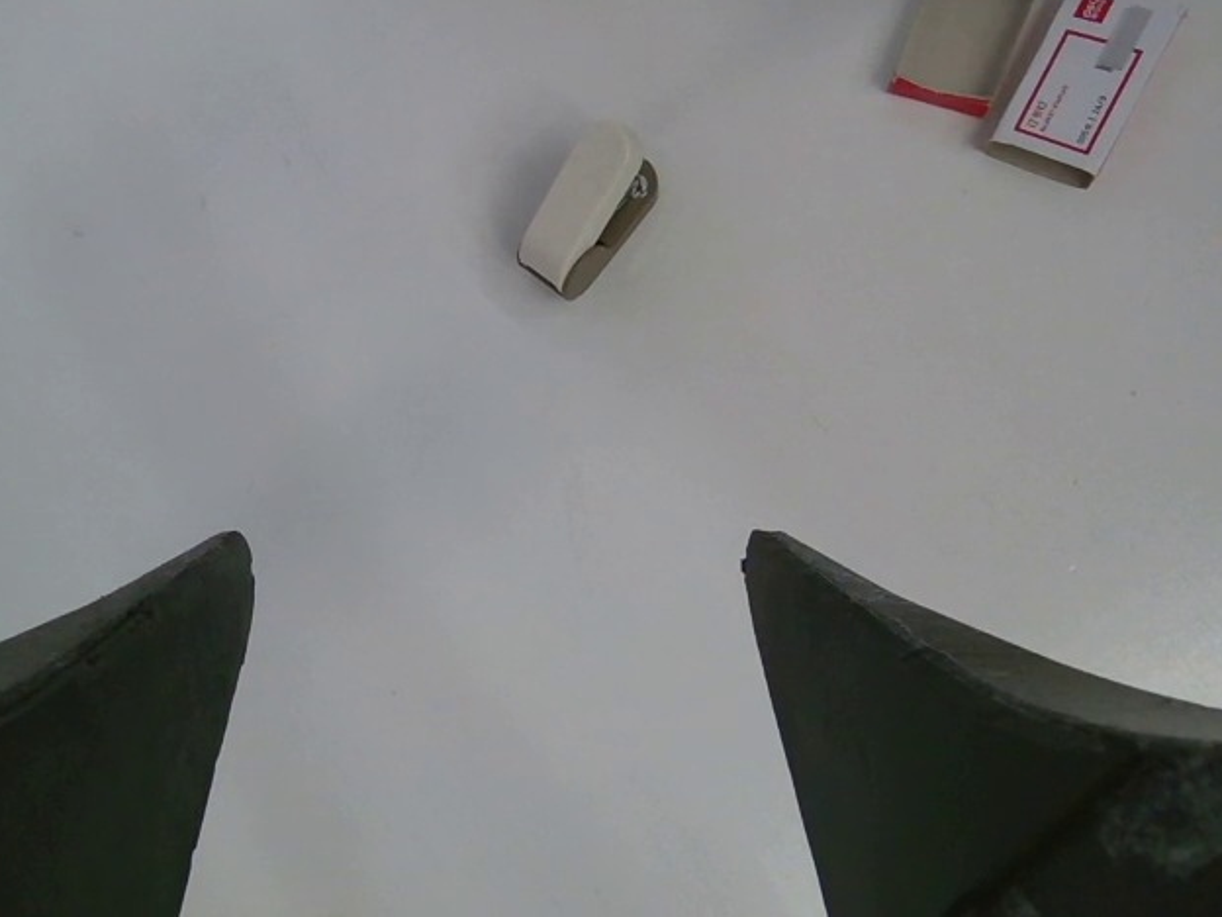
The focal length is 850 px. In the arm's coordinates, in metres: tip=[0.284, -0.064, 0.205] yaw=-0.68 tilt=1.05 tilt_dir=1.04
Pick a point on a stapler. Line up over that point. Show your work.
Stapler: pixel (604, 193)
Going straight down, the gripper lands at: (630, 564)
Offset right in the picture ≈ 0.000 m
Offset up in the picture ≈ 0.137 m
Picture right, in the arm's axes = (cos(yaw), sin(yaw)) = (cos(-0.68), sin(-0.68)) = (0.778, -0.629)
Picture up, in the arm's axes = (-sin(yaw), cos(yaw)) = (0.629, 0.778)
Move = offset right × picture right + offset up × picture up = 0.000 × (0.778, -0.629) + 0.137 × (0.629, 0.778) = (0.086, 0.107) m
New position = tip + move = (0.284, -0.064) + (0.086, 0.107) = (0.370, 0.043) m
Length of the move = √(0.086² + 0.107²) = 0.137 m
Lined up to begin with (within 0.02 m)? 0.137 ≥ 0.02, so no
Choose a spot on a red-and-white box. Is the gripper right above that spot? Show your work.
Red-and-white box: pixel (1076, 95)
Going straight down, the gripper lands at: (630, 564)
Offset right in the picture ≈ 0.168 m
Offset up in the picture ≈ 0.167 m
Picture right, in the arm's axes = (cos(yaw), sin(yaw)) = (cos(-0.68), sin(-0.68)) = (0.778, -0.629)
Picture up, in the arm's axes = (-sin(yaw), cos(yaw)) = (0.629, 0.778)
Move = offset right × picture right + offset up × picture up = 0.168 × (0.778, -0.629) + 0.167 × (0.629, 0.778) = (0.236, 0.024) m
New position = tip + move = (0.284, -0.064) + (0.236, 0.024) = (0.520, -0.040) m
Length of the move = √(0.236² + 0.024²) = 0.237 m
Lined up (within 0.02 m)? 0.237 ≥ 0.02, so no
